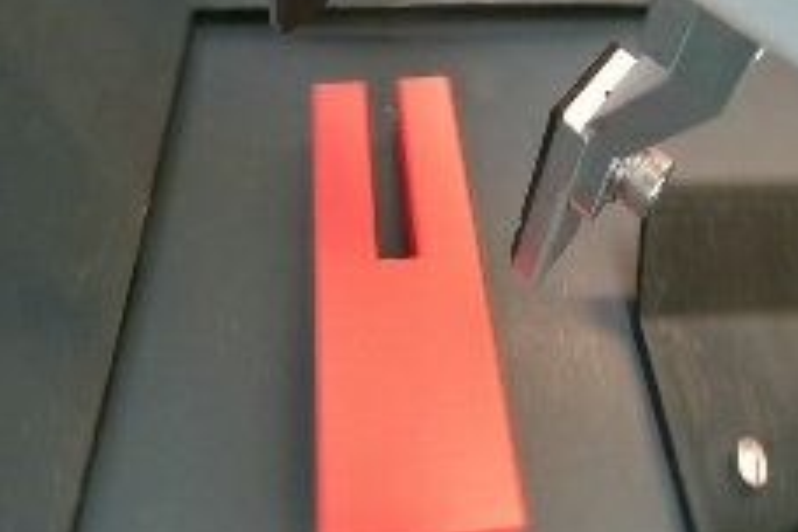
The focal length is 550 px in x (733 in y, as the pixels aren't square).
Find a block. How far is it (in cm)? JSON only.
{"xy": [418, 460], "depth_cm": 17.3}
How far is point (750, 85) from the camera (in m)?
0.289
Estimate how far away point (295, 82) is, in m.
0.287
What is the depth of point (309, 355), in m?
0.216
